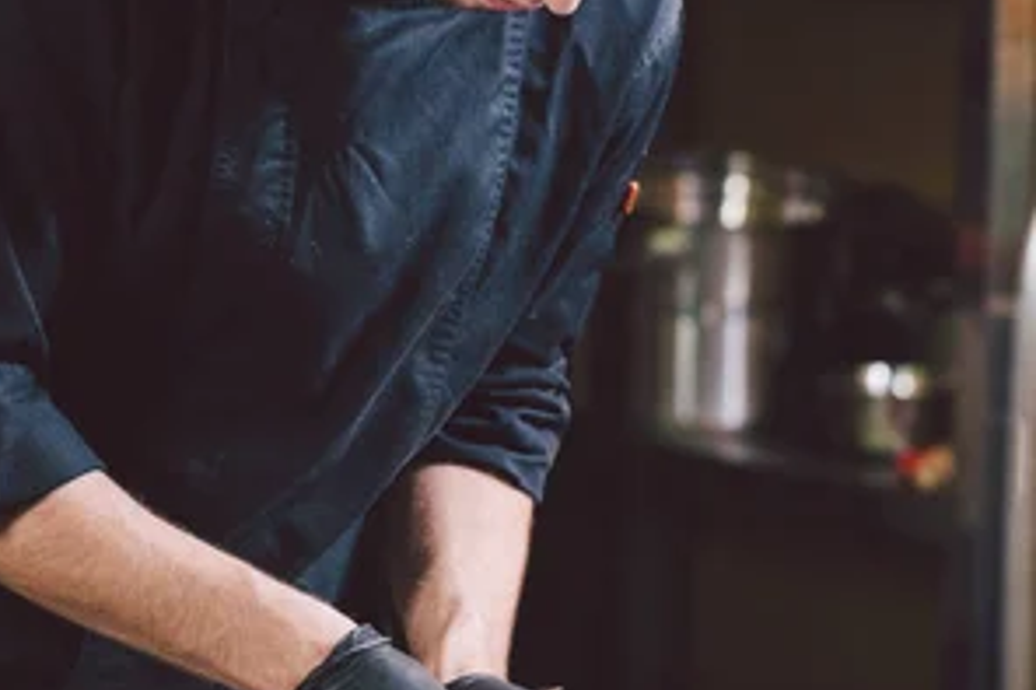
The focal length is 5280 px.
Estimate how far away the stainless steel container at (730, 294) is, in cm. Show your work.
Edge pixels: (730, 152), (730, 437)
True size ≈ 32.9 cm
Apparent size = 437 - 152 = 285 px
Depth = focal length · true size / apparent size = 5280 · 32.9 / 285 = 609.5 cm
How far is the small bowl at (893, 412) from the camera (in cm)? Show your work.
Edge pixels: (821, 414), (950, 414)
True size ≈ 14.4 cm
Apparent size = 950 - 821 = 129 px
Depth = focal length · true size / apparent size = 5280 · 14.4 / 129 = 589.4 cm
